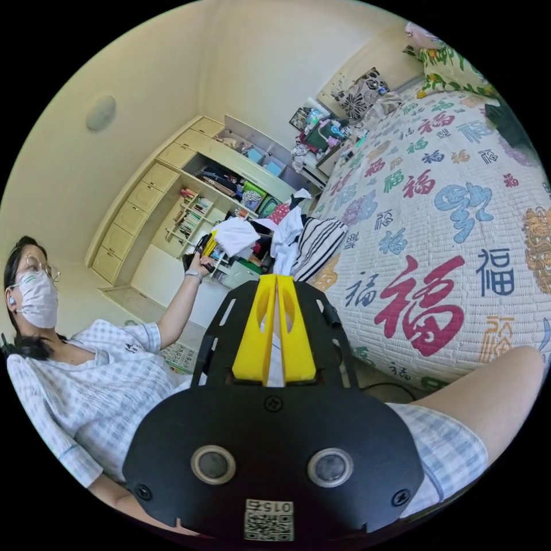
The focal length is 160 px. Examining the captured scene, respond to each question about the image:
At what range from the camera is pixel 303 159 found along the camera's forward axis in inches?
71.78

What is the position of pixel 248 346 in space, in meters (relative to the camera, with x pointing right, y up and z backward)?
(-0.013, -0.030, -0.069)

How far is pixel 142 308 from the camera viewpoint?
199.5cm

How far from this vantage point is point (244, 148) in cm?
240.1

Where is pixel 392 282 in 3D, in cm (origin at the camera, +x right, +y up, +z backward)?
(25.4, -0.5, -30.0)

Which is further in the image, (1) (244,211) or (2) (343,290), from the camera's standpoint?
(1) (244,211)

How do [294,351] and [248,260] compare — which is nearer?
[294,351]

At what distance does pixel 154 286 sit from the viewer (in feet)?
8.137

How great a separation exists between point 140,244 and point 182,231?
2.547 feet

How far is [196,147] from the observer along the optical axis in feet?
6.578

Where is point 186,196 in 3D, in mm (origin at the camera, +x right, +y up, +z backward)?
(-1637, 1531, -2474)

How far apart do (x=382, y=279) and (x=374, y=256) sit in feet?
0.278

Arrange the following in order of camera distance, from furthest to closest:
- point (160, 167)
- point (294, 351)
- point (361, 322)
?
point (160, 167)
point (361, 322)
point (294, 351)

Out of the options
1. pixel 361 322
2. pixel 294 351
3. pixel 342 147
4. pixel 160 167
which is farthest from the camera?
pixel 160 167

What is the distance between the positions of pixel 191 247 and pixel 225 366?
3022mm

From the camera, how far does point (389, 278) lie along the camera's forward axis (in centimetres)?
31.1

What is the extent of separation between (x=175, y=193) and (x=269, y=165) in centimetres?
178.6

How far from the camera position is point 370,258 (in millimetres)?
394

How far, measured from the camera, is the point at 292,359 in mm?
64

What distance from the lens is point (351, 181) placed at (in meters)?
0.735

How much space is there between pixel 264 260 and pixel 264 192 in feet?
3.949

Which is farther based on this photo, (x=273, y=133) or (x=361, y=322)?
(x=273, y=133)

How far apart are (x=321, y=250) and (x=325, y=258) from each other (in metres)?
0.032
